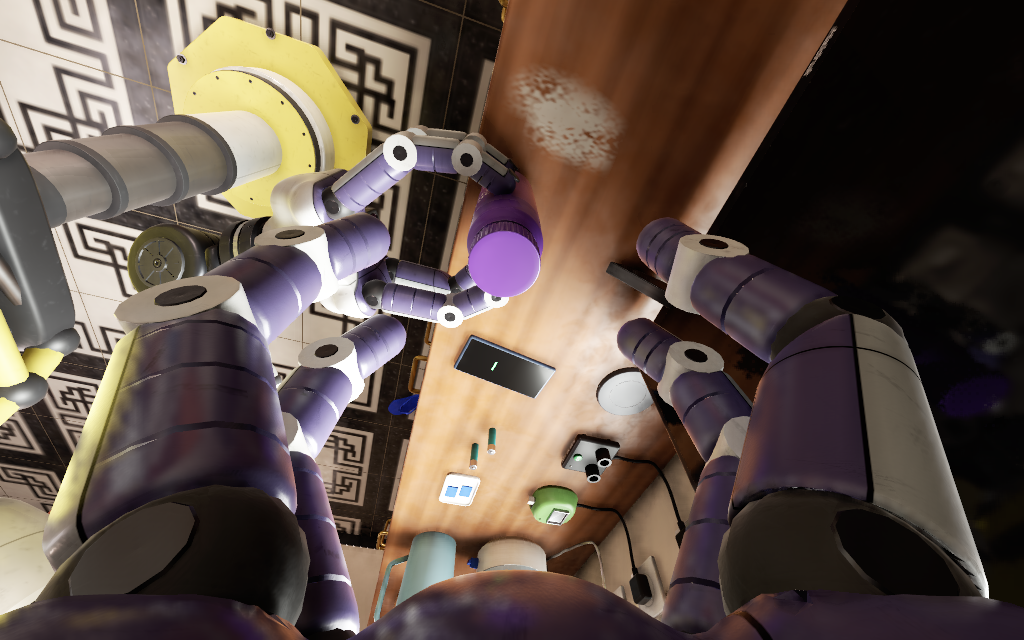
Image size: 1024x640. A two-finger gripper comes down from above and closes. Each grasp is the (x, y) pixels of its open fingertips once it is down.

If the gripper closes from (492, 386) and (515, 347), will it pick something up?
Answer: Yes

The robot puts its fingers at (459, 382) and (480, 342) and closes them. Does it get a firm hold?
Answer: No

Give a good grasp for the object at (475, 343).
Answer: [[492, 386], [517, 348]]

